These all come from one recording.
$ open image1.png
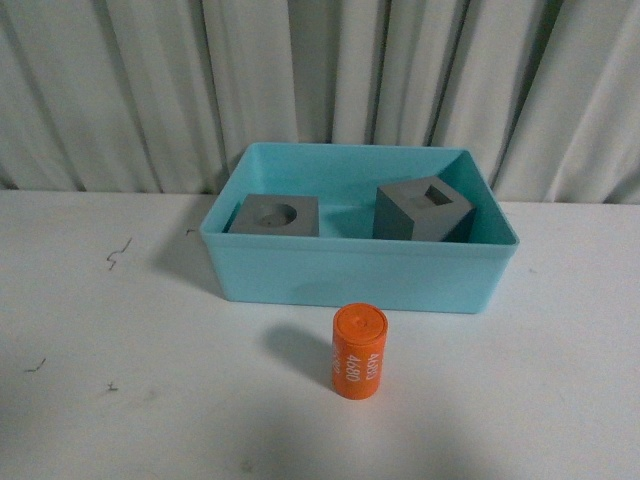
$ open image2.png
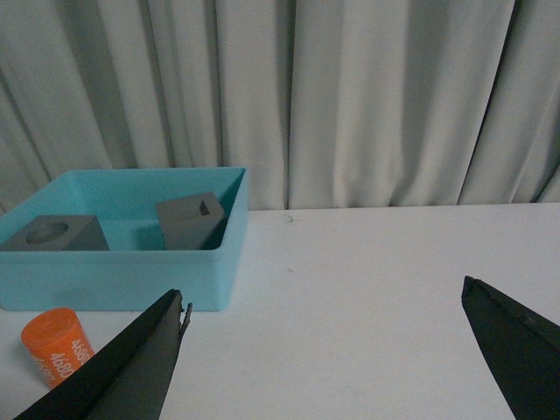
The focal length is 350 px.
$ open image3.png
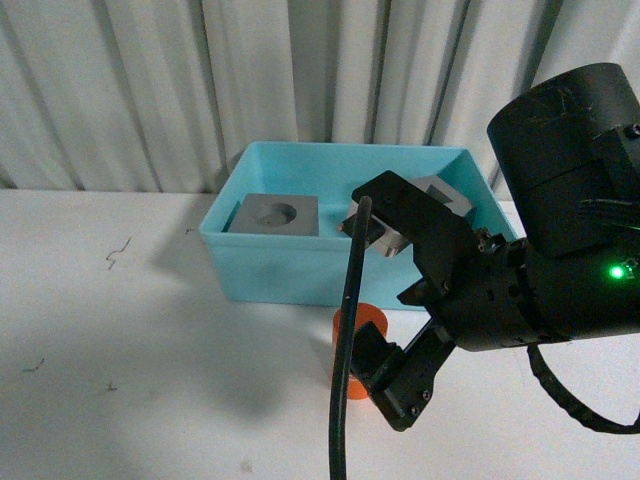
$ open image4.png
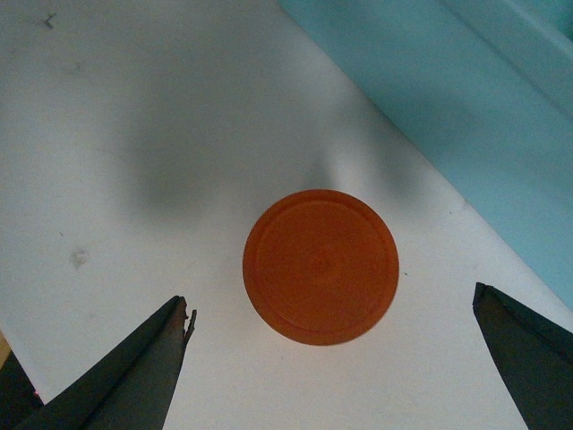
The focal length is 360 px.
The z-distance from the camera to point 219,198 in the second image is 61.4 cm.
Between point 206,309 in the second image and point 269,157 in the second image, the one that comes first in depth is point 206,309 in the second image.
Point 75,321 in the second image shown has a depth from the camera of 33.8 cm.
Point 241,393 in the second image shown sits 35.6 cm from the camera.
